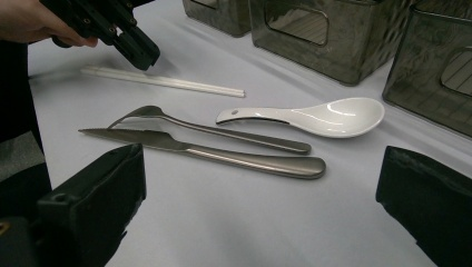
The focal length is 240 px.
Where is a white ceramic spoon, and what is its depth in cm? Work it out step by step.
Location: (344, 118)
Endpoints: (217, 117), (382, 117)
Size in the image = 382 − 217 = 165 px
Real size ≈ 12.9 cm
Depth = focal length × real size / size in the image = 240 × 12.9 / 165 = 18.8 cm
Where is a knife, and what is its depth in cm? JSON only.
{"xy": [305, 168], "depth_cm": 17.0}
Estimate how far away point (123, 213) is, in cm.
7.2
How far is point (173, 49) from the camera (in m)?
0.347
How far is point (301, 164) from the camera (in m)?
0.173
